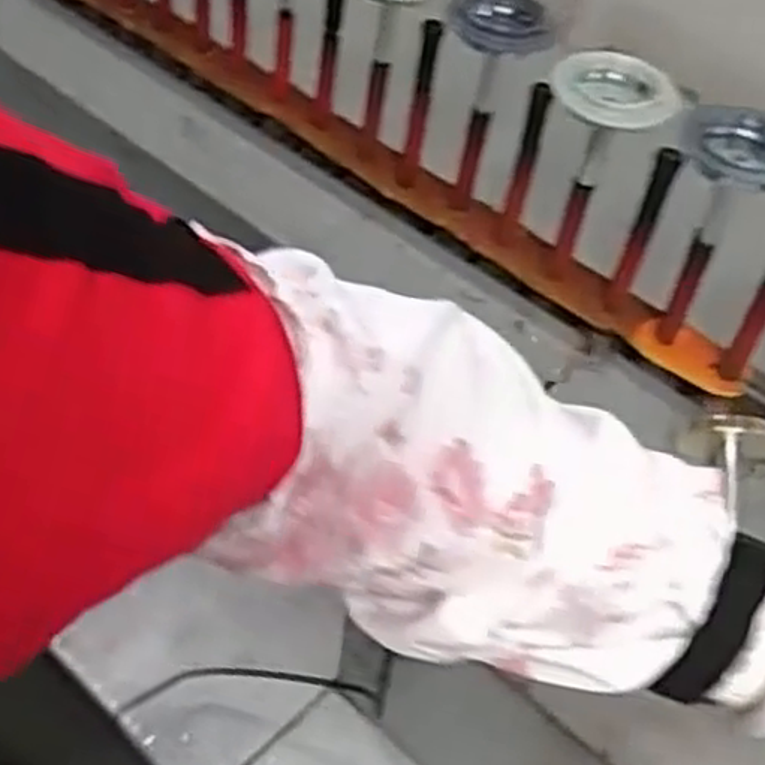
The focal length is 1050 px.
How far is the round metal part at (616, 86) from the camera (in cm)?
70.8
